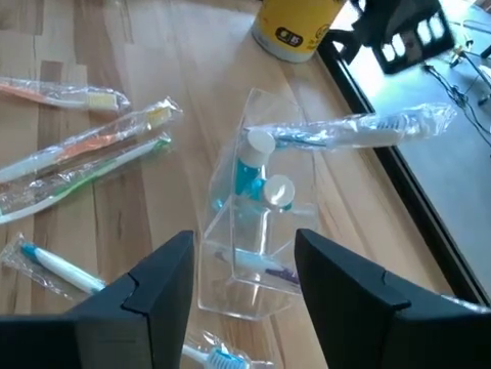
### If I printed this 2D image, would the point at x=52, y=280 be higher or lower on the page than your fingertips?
lower

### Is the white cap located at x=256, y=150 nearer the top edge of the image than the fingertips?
yes

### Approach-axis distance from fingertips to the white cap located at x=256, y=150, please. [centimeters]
12.7 cm

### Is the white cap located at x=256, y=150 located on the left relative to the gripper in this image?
no

